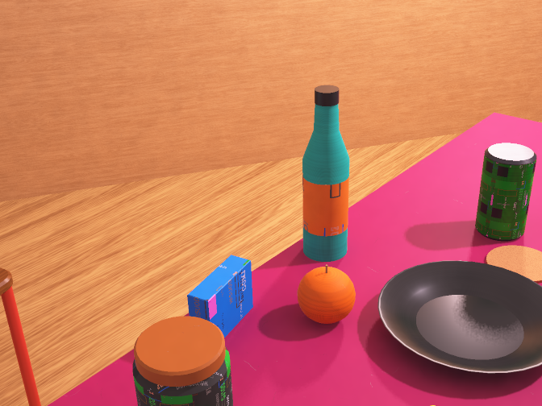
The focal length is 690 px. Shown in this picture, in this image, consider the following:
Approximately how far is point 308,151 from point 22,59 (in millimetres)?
2122

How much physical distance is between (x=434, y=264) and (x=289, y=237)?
171.9 centimetres

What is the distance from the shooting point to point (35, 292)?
91.05 inches

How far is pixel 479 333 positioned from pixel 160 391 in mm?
407

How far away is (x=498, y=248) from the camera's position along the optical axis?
3.087 feet

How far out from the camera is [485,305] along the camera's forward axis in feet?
2.72

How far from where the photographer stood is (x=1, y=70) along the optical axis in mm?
2670

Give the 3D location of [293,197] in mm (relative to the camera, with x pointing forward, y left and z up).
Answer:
(2866, -91, 22)

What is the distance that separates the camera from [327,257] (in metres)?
0.93

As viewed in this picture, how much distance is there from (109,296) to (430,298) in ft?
5.33

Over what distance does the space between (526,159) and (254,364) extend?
448mm

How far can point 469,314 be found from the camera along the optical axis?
2.676 feet

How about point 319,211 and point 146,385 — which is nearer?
point 146,385

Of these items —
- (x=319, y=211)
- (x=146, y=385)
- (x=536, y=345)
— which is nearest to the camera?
(x=146, y=385)

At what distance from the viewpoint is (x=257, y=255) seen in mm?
2478

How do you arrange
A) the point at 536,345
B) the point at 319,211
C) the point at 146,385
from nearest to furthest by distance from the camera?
the point at 146,385 < the point at 536,345 < the point at 319,211

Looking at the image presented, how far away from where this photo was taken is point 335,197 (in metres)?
0.89

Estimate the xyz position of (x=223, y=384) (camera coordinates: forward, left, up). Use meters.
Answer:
(0.550, 0.037, -0.144)

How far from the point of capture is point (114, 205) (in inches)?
112.01

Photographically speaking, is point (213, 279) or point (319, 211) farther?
point (319, 211)

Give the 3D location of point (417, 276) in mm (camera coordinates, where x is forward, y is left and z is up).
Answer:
(860, -180, -91)

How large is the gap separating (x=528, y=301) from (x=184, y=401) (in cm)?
46.8
